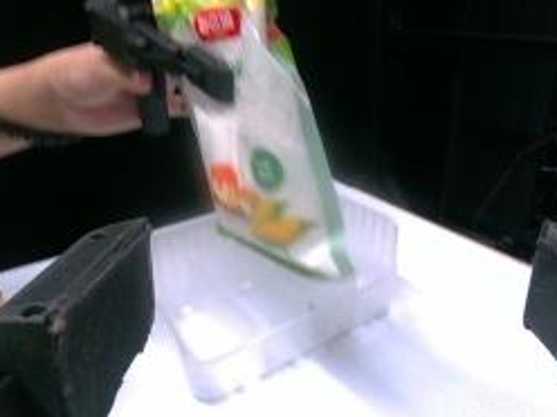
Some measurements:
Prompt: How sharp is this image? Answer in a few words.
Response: Soft and somewhat blurry.

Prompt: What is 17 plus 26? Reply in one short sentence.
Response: 17 plus 26 is 43.

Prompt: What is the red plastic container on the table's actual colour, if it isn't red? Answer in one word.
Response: White

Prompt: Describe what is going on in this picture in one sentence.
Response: A hand working a black gripper holds a white and green printed bag over a translucent plastic container on a white surface.

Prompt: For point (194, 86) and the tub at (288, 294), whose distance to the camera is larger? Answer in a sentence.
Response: Between the tub at (288, 294) and point (194, 86), the one that lies farther from the camera is the tub at (288, 294).

